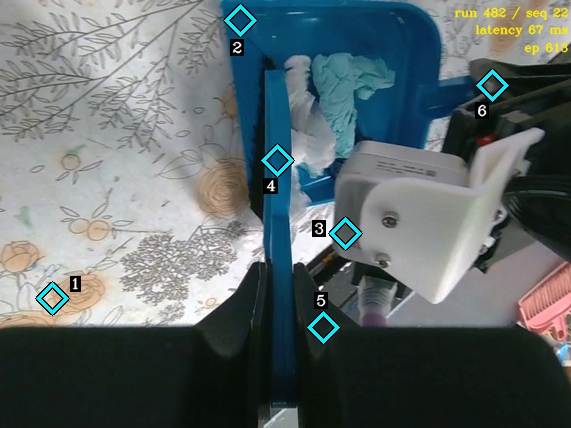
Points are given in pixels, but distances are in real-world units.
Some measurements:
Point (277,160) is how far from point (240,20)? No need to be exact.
8 centimetres.
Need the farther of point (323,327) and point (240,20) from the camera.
Point (240,20).
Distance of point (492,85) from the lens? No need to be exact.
19 centimetres.
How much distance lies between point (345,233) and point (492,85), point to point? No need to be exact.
12 centimetres.
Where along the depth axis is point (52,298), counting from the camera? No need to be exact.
22 centimetres.
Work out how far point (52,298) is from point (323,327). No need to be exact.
20 centimetres.
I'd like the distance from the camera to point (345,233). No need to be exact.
14 centimetres.
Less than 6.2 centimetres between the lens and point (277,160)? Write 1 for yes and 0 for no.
0
